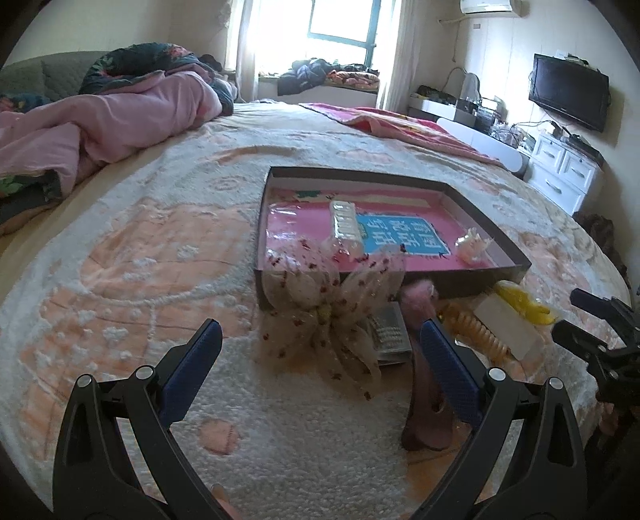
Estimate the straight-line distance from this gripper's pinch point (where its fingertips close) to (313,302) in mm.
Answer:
18

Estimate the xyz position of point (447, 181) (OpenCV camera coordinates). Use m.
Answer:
(0.308, -0.178, 0.520)

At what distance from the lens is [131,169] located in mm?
402

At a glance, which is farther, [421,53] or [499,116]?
[421,53]

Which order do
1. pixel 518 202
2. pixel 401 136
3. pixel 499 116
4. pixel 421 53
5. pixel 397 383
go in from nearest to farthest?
pixel 397 383
pixel 518 202
pixel 401 136
pixel 499 116
pixel 421 53

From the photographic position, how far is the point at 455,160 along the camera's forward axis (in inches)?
28.91

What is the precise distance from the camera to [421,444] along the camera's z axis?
0.097 m

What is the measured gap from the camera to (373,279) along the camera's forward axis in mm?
141

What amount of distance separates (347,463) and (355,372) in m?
0.056

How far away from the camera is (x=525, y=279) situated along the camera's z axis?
24.6 cm

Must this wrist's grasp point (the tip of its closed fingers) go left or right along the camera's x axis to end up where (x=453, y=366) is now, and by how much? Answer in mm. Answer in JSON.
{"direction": "right", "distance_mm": 50}

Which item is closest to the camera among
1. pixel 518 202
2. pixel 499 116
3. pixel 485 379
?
pixel 485 379

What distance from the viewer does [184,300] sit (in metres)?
0.177

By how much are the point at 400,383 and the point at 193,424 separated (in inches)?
5.22

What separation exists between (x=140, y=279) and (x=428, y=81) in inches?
135.09

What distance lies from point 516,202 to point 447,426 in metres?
0.649

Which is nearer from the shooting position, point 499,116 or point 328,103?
point 499,116

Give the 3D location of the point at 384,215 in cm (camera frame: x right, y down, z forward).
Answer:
(8.9, -5.4, 32.7)

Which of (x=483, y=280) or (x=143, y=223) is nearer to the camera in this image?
(x=483, y=280)

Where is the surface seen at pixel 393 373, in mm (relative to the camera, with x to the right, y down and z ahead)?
(50, 81, 148)

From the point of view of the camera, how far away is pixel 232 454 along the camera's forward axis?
0.094 m

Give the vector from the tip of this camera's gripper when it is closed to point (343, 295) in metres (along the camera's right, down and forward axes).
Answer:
(0.015, -0.010, 0.014)

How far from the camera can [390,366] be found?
15.3 centimetres

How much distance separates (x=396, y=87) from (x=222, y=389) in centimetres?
311.0

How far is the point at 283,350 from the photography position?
0.454ft

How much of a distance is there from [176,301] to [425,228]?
301 mm

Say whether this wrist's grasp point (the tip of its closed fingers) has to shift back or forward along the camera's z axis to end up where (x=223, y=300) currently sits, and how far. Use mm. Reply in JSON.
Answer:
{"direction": "forward", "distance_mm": 54}
